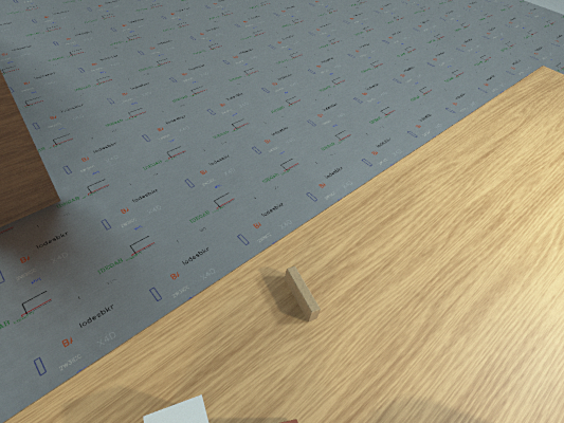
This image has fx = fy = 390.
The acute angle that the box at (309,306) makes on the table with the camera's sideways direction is 63°.
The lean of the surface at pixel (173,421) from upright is 90°.
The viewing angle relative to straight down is 41°.
